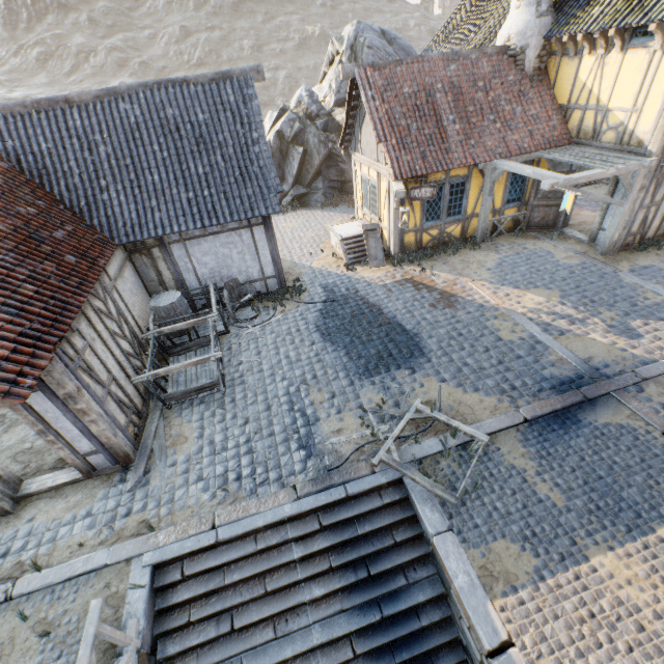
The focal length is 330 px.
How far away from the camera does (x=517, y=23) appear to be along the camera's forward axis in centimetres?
1078

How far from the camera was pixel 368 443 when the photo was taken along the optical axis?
6.52m

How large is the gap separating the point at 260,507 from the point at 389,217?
386 inches

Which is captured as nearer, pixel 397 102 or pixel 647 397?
pixel 647 397

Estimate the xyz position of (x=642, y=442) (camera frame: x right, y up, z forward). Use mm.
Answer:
(5605, -1993, 5988)

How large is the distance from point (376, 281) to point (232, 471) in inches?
294

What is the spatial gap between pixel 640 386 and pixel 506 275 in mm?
4924

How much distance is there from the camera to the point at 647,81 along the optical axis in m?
8.91

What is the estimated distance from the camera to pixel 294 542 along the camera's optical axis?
5641 mm

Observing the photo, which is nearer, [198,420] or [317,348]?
[198,420]

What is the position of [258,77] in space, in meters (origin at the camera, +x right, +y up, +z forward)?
(-2.02, 7.03, 9.16)

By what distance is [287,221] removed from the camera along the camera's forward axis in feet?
55.7

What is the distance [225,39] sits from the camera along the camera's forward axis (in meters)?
58.8

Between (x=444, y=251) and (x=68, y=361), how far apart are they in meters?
11.5

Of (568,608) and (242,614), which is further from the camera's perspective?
(242,614)

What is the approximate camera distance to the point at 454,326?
9055mm

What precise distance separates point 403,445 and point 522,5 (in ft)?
46.2

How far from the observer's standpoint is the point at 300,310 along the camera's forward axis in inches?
413

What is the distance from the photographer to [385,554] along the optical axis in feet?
18.6

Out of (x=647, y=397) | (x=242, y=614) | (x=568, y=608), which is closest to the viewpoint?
(x=568, y=608)

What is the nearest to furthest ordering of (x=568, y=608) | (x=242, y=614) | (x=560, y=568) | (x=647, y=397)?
(x=568, y=608), (x=560, y=568), (x=242, y=614), (x=647, y=397)

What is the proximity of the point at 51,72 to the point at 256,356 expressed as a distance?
7093cm

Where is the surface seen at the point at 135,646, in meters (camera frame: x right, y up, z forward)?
(-2.61, -4.18, 4.41)
